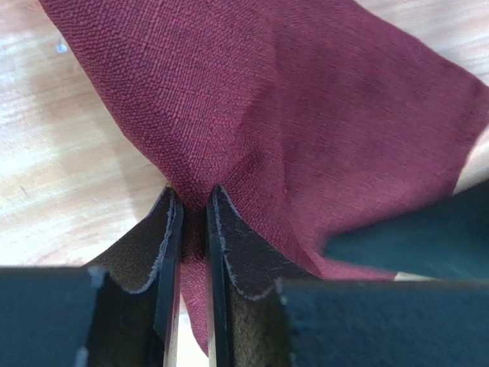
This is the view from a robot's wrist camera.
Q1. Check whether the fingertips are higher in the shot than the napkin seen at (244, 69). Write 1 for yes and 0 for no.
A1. 0

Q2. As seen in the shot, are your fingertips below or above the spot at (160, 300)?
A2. above

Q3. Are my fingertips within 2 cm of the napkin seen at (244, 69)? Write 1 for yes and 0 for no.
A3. 0

